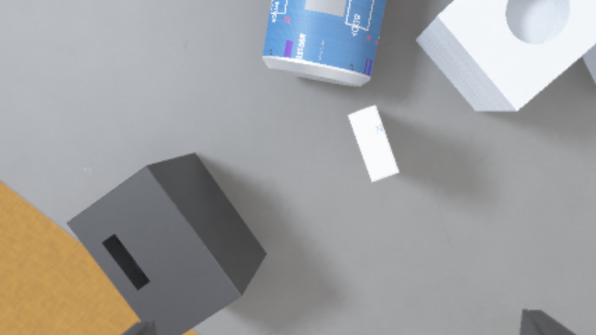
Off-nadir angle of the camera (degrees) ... 8
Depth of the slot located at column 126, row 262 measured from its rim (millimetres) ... 12
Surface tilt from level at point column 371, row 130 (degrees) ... 0
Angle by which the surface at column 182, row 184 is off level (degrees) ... 90
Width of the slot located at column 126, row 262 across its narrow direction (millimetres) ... 8
